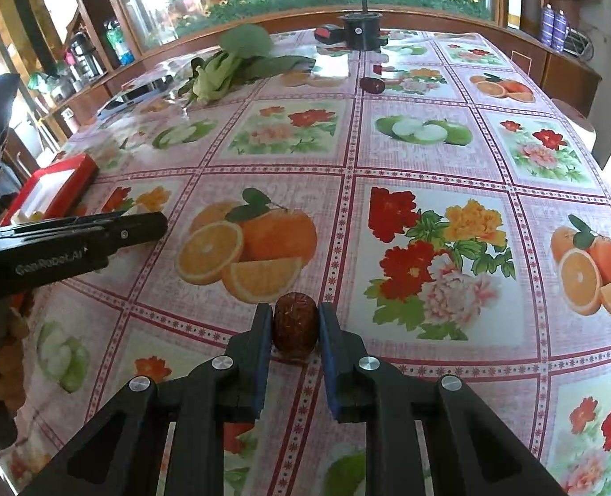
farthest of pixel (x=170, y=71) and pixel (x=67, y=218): pixel (x=170, y=71)
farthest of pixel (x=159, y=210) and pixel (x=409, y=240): pixel (x=159, y=210)
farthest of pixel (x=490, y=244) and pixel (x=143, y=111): pixel (x=143, y=111)
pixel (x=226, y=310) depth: 0.140 m
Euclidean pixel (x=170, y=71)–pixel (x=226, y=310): 0.570 m
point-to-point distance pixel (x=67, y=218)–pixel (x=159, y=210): 0.077 m
